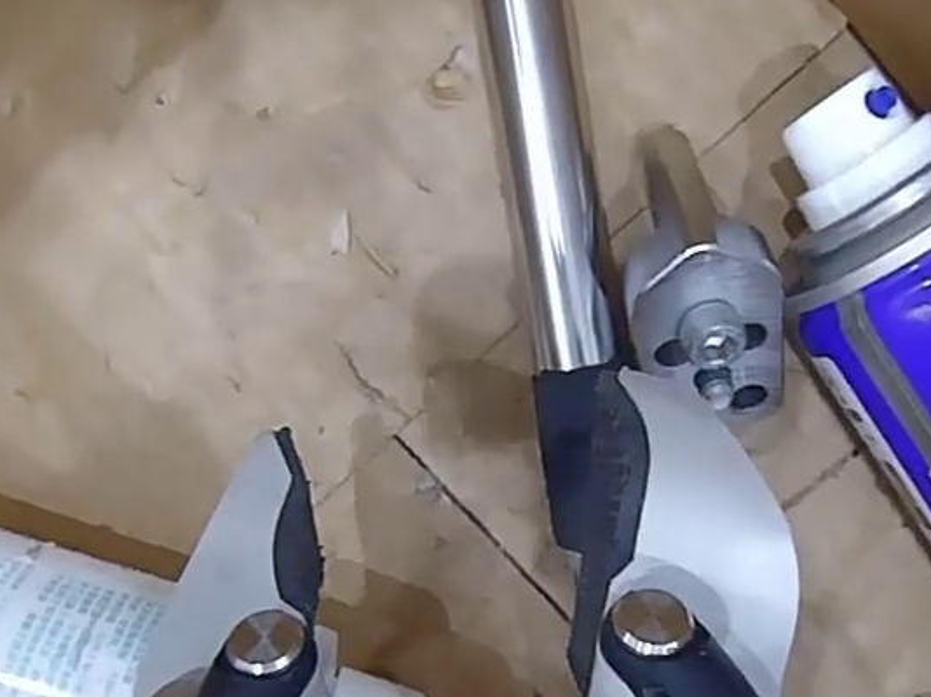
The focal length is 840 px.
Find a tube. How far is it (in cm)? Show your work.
Location: (525, 49)
Opposite edges: (481, 48), (568, 34)
Span in pixels = sqrt((568 - 481)^2 + (48 - 34)^2) = 88 px
Physical span ≈ 1.5 cm
Distance from the camera = focal length * physical span / span in pixels = 840 * 1.5 / 88 = 14.3 cm
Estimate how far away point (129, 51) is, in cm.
14.5
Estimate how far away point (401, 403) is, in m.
0.158
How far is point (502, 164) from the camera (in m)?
0.145
